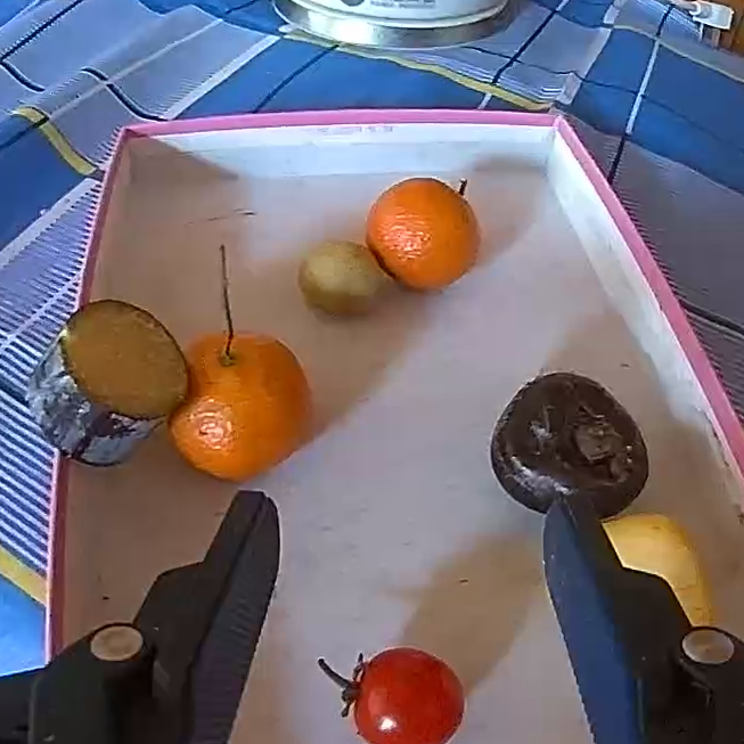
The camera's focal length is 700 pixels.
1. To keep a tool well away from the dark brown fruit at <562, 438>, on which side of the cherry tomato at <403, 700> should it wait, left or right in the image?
Left.
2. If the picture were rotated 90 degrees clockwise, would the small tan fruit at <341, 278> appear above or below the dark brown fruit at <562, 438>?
Above.
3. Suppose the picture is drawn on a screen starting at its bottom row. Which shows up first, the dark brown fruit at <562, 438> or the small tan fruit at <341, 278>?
The dark brown fruit.
